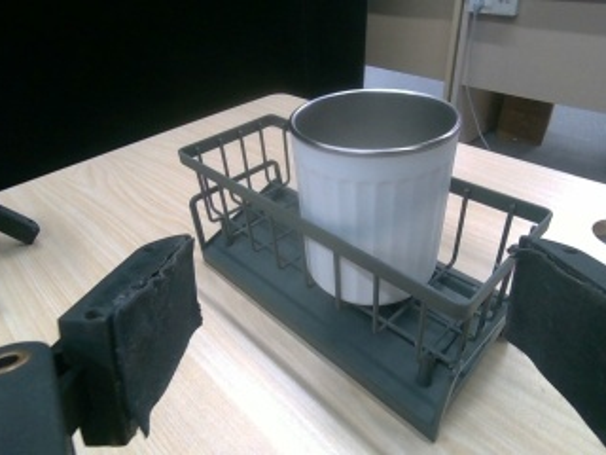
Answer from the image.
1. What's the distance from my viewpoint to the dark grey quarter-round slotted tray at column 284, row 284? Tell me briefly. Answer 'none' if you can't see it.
none
2. Please tell me the depth of the basket at column 404, row 357 as seen from the camera. Answer in a sentence. Answer 'none' if you can't see it.
Seen from the camera, the basket at column 404, row 357 lies at a depth of 24.1 cm.
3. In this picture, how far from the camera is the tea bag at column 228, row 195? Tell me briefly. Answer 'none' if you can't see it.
none
4. How much greater is the camera distance to point column 247, row 353 than to the cup at column 374, row 190? Answer in a sentence. Answer 'none' if you can't see it.
Behind the cup at column 374, row 190, at a greater camera distance, sits point column 247, row 353, by 9.2 cm.
